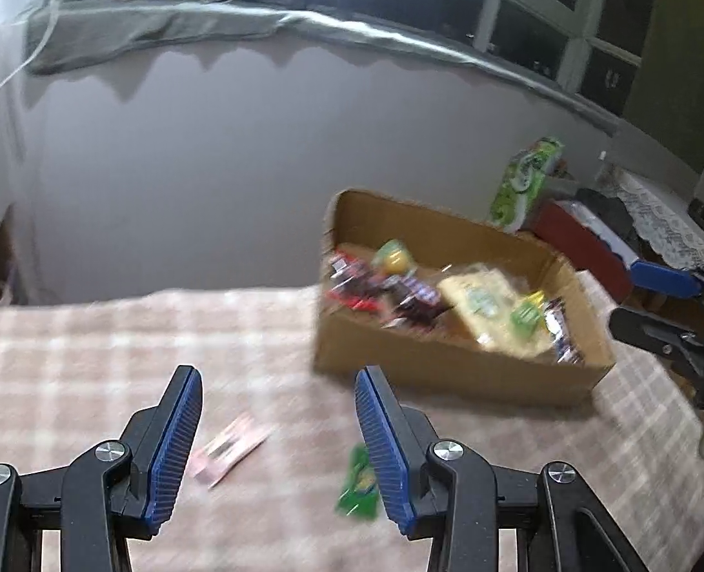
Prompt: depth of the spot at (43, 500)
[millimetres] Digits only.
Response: 54

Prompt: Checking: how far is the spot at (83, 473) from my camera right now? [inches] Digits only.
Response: 2.3

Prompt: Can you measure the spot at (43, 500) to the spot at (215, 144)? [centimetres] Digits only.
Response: 65.0

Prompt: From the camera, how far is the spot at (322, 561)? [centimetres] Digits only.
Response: 18.2

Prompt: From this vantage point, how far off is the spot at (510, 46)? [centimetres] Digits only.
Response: 155.1

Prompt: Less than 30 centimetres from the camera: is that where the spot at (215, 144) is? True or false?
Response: False.

